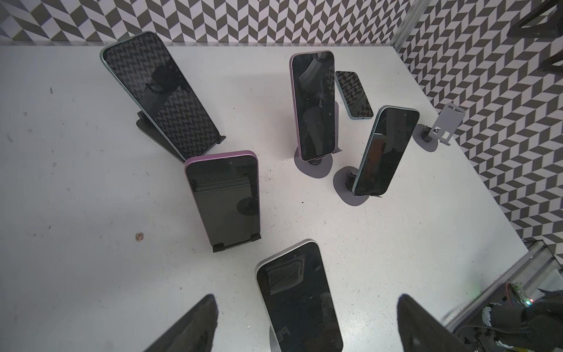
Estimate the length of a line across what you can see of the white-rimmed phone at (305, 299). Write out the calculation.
True size ≈ 7.5 cm
Endpoints: (266, 309), (330, 293)
Apparent size = √((330 − 266)² + (309 − 293)²) = 66 px
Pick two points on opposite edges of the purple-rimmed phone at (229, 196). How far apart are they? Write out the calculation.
True size ≈ 7.3 cm
Endpoints: (197, 207), (258, 188)
Apparent size = √((258 − 197)² + (207 − 188)²) = 64 px
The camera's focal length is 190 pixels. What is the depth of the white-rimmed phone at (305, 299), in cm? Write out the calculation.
Distance from the camera = focal length × true size / apparent size = 190 × 7.5 / 66 = 21.6 cm
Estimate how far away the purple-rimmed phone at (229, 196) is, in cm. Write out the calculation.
Distance from the camera = focal length × true size / apparent size = 190 × 7.3 / 64 = 21.7 cm
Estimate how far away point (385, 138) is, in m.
0.31
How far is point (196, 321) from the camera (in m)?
0.07
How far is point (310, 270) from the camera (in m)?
0.21
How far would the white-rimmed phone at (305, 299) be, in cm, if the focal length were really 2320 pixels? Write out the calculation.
Distance from the camera = focal length × true size / apparent size = 2320 × 7.5 / 66 = 263.6 cm
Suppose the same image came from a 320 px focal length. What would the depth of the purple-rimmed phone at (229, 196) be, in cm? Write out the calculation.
Distance from the camera = focal length × true size / apparent size = 320 × 7.3 / 64 = 36.5 cm
